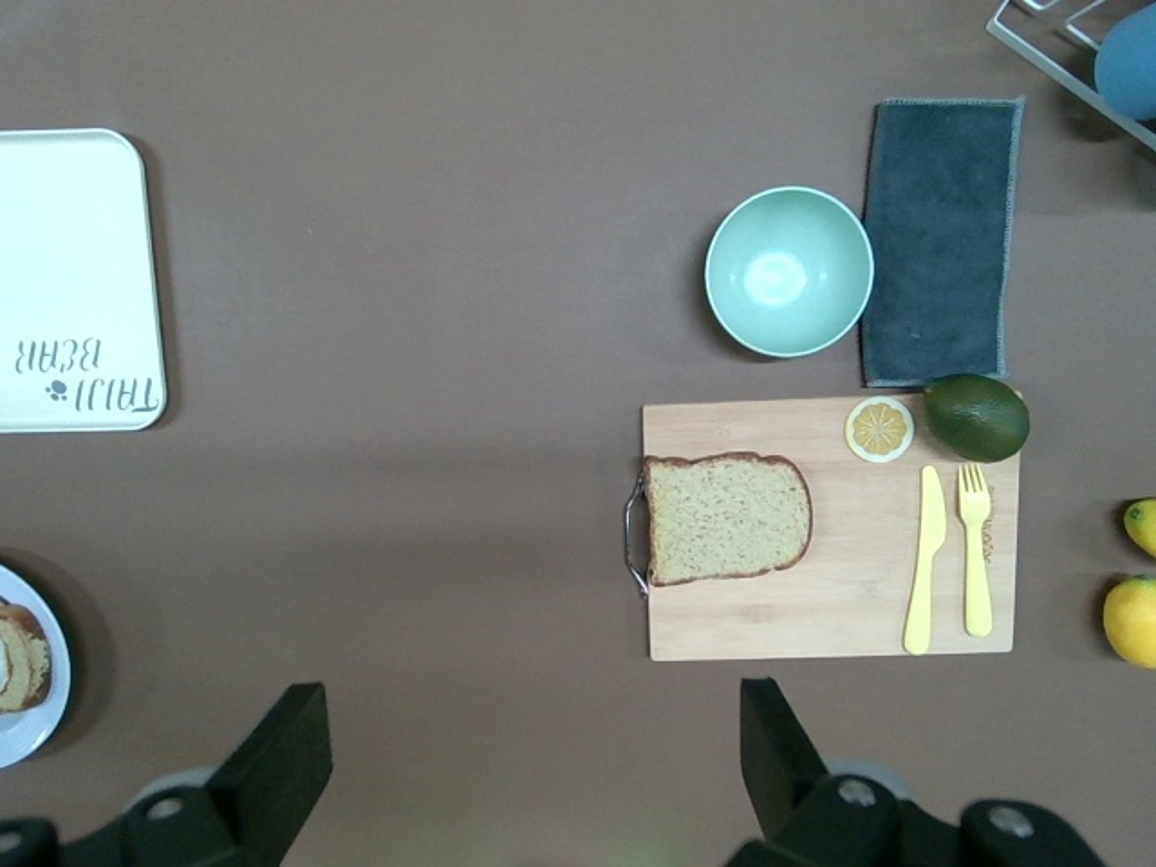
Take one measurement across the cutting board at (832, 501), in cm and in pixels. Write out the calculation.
Physical size ≈ 23.6 cm
Opposite edges: (830, 398), (836, 656)
Size in pixels = √((836 - 830)² + (656 - 398)²) = 258 px
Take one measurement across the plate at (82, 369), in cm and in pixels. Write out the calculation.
Physical size ≈ 26.7 cm
Opposite edges: (83, 130), (83, 430)
Size in pixels = 430 - 130 = 300 px
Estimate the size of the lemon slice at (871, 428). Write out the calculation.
Physical size ≈ 5.8 cm
Opposite edges: (846, 428), (913, 428)
Size in pixels = 913 - 846 = 67 px
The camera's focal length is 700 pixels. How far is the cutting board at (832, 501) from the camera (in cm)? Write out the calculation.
Depth = focal length · physical size / size in pixels = 700 · 23.6 / 258 = 64.0 cm
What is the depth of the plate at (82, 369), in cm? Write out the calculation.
Depth = focal length · physical size / size in pixels = 700 · 26.7 / 300 = 62.3 cm
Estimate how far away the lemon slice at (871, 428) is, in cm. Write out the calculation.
Depth = focal length · physical size / size in pixels = 700 · 5.8 / 67 = 60.6 cm
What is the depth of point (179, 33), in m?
0.598
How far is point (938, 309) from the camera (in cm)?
59.9
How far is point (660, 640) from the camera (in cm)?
64.1
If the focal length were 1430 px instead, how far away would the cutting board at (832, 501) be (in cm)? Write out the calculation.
Depth = focal length · physical size / size in pixels = 1430 · 23.6 / 258 = 130.8 cm
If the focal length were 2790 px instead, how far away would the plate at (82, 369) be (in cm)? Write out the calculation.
Depth = focal length · physical size / size in pixels = 2790 · 26.7 / 300 = 248.3 cm
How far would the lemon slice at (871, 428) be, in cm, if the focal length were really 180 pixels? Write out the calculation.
Depth = focal length · physical size / size in pixels = 180 · 5.8 / 67 = 15.6 cm
